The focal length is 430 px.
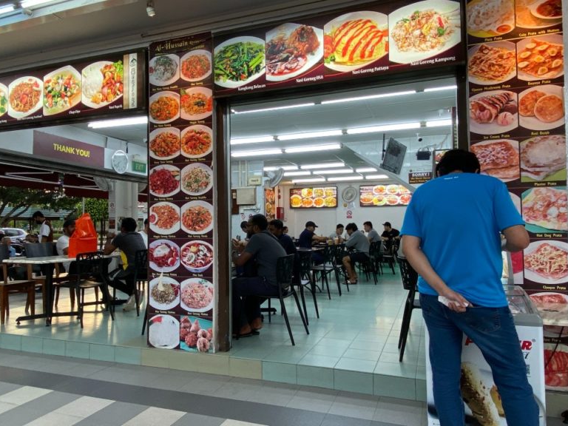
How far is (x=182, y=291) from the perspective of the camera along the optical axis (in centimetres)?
385

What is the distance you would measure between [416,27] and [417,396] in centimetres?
269

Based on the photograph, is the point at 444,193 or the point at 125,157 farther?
the point at 125,157

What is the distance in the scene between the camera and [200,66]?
12.5ft

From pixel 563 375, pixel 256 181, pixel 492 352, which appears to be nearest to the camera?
pixel 492 352

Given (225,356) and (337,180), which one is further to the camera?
(337,180)

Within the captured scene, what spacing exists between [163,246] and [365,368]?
81.6 inches

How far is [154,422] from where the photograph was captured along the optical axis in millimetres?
2759

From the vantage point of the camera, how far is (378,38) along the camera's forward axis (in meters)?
3.24

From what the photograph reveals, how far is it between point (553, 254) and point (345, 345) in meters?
1.90

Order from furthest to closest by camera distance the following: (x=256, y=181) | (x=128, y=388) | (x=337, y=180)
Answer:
(x=337, y=180) > (x=256, y=181) > (x=128, y=388)

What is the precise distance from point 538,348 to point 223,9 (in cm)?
339

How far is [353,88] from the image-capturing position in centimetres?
346

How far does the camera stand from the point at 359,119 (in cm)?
754

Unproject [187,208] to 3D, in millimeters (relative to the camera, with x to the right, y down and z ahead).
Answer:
(-881, -44, 3862)

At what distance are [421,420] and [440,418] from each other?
0.92 m

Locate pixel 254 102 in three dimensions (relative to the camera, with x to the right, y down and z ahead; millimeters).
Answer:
(-270, -989, 3802)

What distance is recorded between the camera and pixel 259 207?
12.4 metres

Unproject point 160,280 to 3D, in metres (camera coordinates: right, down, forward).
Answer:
(-1.15, 0.63, 3.94)

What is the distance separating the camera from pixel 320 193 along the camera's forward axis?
17.9 meters

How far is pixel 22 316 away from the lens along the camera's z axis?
539 centimetres

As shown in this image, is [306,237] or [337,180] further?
[337,180]

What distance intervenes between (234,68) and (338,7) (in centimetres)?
98
